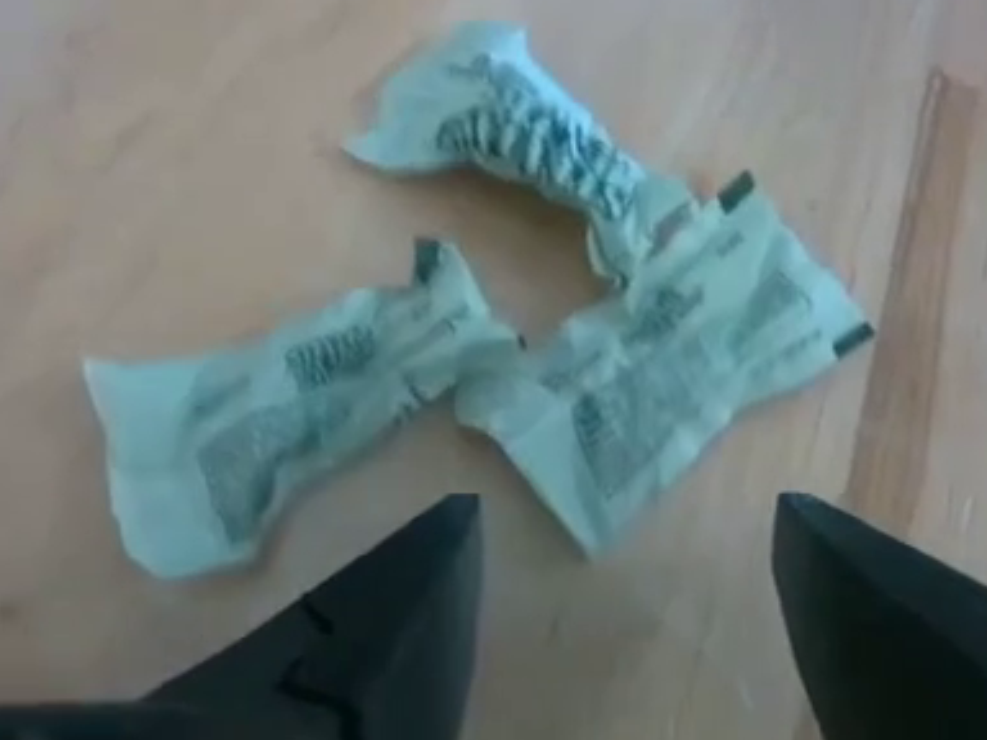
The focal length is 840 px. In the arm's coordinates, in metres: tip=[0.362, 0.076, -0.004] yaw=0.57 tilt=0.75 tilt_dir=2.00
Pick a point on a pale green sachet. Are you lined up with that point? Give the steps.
Pale green sachet: pixel (232, 422)
Going straight down, the gripper lands at: (636, 552)
Error right in the image ~ -0.054 m
Error up in the image ~ 0.014 m
Image right, in the arm's axes = (cos(yaw), sin(yaw)) = (cos(0.57), sin(0.57)) = (0.842, 0.540)
Image up, in the arm's axes = (-sin(yaw), cos(yaw)) = (-0.540, 0.842)
Move = error right * image right + error up * image up = -0.054 * (0.842, 0.540) + 0.014 * (-0.540, 0.842) = (-0.053, -0.017) m
Target = tip + move = (0.362, 0.076) + (-0.053, -0.017) = (0.309, 0.059) m
Distance to move = sqrt((-0.053)**2 + (-0.017)**2) = 0.056 m
Lined up (within 0.02 m)? 0.056 >= 0.02, so no
